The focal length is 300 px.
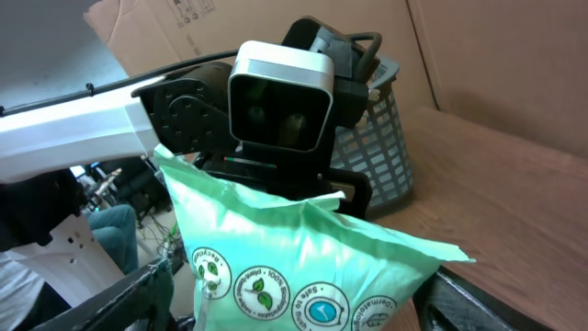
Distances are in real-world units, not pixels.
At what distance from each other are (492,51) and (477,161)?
0.231 metres

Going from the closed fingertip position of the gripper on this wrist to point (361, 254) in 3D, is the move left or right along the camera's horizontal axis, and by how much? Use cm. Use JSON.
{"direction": "right", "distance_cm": 1.7}

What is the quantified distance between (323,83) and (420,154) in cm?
70.2

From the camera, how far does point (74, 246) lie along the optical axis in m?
0.337

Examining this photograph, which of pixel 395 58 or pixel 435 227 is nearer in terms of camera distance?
pixel 435 227

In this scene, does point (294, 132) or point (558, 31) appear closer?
point (294, 132)

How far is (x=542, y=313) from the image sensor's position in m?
0.355

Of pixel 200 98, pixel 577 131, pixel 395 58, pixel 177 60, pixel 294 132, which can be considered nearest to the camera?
pixel 294 132

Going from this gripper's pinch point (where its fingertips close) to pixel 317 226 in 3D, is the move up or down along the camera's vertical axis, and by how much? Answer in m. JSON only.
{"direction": "up", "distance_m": 0.020}

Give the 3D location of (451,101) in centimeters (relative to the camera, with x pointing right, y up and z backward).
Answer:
(45.9, 17.9, -85.0)

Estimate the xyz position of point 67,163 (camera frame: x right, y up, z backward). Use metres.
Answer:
(-0.197, 0.001, -0.260)

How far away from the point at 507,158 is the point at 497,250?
242 mm

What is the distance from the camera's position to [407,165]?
1.895ft

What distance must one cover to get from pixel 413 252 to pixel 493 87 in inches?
29.40

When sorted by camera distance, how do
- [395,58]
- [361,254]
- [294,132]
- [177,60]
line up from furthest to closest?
[395,58] > [177,60] > [294,132] > [361,254]

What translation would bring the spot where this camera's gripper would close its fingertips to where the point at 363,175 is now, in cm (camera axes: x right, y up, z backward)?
(4.2, 2.8, -8.0)

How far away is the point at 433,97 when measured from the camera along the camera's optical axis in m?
0.961

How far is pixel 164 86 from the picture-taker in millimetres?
212

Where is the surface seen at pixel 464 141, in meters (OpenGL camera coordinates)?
(0.416, 0.055, -0.712)

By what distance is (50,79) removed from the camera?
2.912m

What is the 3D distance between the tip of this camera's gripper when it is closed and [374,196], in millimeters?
516

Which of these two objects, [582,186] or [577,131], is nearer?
[582,186]

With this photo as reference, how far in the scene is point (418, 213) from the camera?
1.921ft

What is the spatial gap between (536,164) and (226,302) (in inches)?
26.38

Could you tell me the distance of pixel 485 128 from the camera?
715 mm

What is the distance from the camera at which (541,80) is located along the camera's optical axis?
530 mm

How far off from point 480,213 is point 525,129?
246 millimetres
